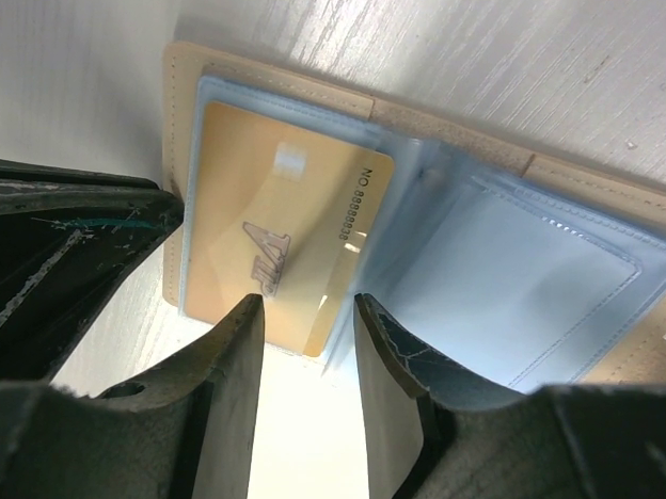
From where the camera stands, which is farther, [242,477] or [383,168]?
[383,168]

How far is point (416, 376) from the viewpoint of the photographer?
82 millimetres

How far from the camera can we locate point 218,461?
0.077 meters

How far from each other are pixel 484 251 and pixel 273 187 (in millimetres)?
62

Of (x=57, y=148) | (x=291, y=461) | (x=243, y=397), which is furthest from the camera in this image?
(x=291, y=461)

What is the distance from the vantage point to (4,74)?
145 mm

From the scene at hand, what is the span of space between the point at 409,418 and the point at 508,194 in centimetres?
7.7

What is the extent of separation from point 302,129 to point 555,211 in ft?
0.227

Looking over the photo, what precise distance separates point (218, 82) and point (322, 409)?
0.139 meters

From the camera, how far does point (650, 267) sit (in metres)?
0.122

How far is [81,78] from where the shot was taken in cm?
13.9

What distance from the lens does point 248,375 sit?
4.29 inches

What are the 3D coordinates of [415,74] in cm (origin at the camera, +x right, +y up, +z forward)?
(2.1, 4.4, 11.7)

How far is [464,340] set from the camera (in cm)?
14.7

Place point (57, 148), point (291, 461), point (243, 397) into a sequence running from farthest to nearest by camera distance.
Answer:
point (291, 461) > point (57, 148) > point (243, 397)

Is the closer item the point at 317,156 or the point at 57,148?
the point at 317,156

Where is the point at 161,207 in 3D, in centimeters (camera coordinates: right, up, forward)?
(-5.2, 1.3, 13.9)

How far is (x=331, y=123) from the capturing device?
123 mm

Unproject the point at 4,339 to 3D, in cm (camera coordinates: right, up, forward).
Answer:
(-8.1, -2.2, 10.9)

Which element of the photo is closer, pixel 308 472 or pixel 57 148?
pixel 57 148

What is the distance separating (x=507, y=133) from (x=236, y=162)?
73mm

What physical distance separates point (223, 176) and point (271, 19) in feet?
0.145

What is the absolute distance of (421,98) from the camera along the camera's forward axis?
0.394 ft
